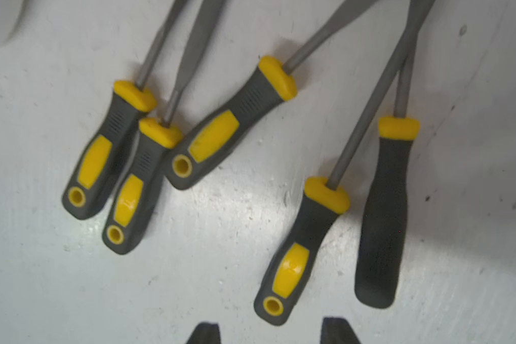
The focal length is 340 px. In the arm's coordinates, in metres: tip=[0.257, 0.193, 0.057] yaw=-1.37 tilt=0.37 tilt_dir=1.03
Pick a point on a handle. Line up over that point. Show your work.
Handle: pixel (323, 202)
Where the gripper would land: (276, 264)
Gap right in the picture ≈ 0.015 m
Gap up in the picture ≈ 0.024 m
Picture right, in the arm's axes = (cos(yaw), sin(yaw)) = (cos(-1.37), sin(-1.37)) = (0.199, -0.980)
Picture up, in the arm's axes = (-sin(yaw), cos(yaw)) = (0.980, 0.199)
Move = gap right · picture right + gap up · picture up = 0.015 · (0.199, -0.980) + 0.024 · (0.980, 0.199) = (0.027, -0.010) m
Goal = tip + move = (0.257, 0.193) + (0.027, -0.010) = (0.284, 0.183) m
Distance to move = √(0.027² + (-0.010)²) = 0.029 m
Lined up before moving (within 0.02 m)? 0.029 ≥ 0.02, so no
